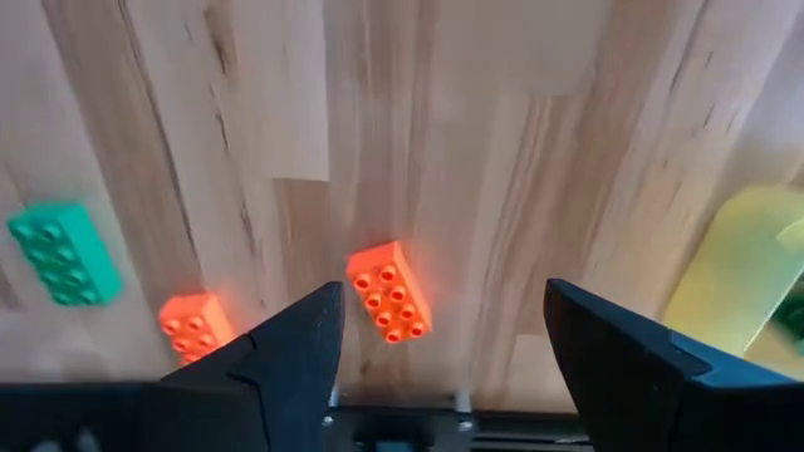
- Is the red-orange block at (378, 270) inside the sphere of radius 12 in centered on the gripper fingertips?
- yes
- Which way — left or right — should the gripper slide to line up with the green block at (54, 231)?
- left
